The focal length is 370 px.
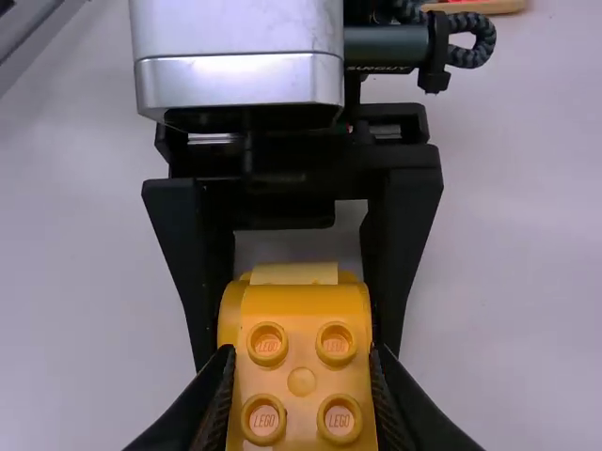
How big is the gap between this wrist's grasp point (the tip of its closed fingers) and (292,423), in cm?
1.5

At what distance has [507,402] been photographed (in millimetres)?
137

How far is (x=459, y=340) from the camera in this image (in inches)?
6.04

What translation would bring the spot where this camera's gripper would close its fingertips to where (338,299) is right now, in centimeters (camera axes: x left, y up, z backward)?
(-0.9, 1.6, -0.3)

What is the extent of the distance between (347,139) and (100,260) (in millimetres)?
143

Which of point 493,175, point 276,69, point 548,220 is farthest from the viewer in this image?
point 493,175

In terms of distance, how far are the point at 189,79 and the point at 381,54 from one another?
47mm

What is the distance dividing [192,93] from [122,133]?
21.6cm

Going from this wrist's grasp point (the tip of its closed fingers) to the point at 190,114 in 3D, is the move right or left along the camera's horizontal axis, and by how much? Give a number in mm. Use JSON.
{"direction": "left", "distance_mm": 25}

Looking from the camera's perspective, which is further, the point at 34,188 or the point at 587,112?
the point at 587,112

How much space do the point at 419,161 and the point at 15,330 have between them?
18.9 centimetres

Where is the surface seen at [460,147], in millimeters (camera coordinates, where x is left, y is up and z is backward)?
(-100, 52, -232)

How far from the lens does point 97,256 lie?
7.54 inches

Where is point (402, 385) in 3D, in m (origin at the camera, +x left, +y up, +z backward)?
(-0.019, -0.029, -0.069)

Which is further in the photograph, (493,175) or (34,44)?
(34,44)

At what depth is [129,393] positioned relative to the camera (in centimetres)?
14.7

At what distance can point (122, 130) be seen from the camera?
0.863 feet

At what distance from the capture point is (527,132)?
238mm

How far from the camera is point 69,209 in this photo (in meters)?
0.215

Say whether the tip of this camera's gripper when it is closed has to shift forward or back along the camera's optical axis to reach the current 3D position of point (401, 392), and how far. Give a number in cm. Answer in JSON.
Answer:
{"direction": "back", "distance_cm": 2.8}

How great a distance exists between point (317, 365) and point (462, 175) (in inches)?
6.65

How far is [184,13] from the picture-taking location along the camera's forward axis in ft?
0.228

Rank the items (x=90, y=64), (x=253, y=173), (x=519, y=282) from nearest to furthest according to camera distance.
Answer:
(x=253, y=173) < (x=519, y=282) < (x=90, y=64)

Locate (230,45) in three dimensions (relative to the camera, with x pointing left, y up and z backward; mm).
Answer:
(14, 36, -72)

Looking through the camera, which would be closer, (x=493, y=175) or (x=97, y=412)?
(x=97, y=412)

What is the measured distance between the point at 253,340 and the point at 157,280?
107 mm

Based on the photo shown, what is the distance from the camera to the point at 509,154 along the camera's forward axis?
0.225 metres
